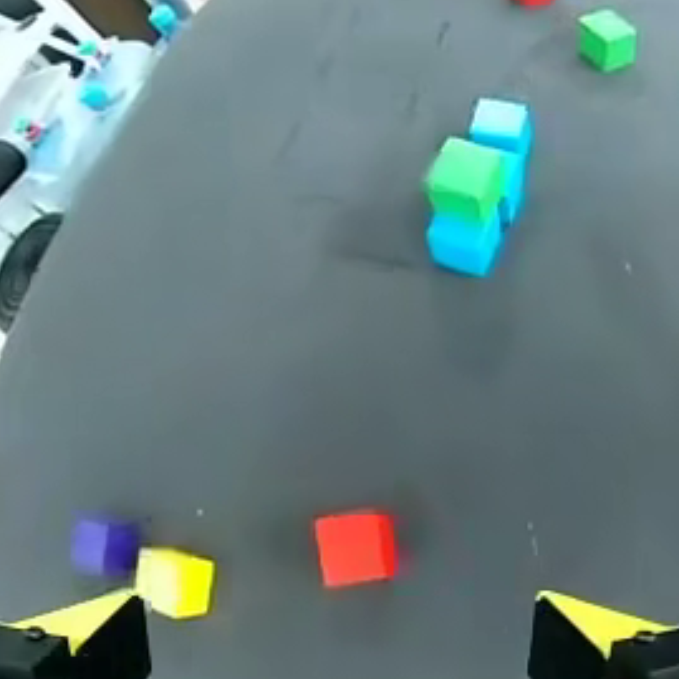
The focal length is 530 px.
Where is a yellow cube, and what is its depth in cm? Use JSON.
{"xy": [175, 581], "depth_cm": 26.7}
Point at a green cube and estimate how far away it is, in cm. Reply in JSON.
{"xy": [468, 172], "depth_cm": 23.1}
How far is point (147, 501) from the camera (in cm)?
32.0
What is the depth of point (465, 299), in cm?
28.0
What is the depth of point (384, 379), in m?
0.285
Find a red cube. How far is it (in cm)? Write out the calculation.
Pixel: (354, 538)
Edge pixels: (351, 514), (362, 581)
Apparent size = sqrt((362 - 351)^2 + (581 - 514)^2) = 68 px
Real size ≈ 3.2 cm
Depth = focal length * real size / apparent size = 530 * 3.2 / 68 = 24.9 cm
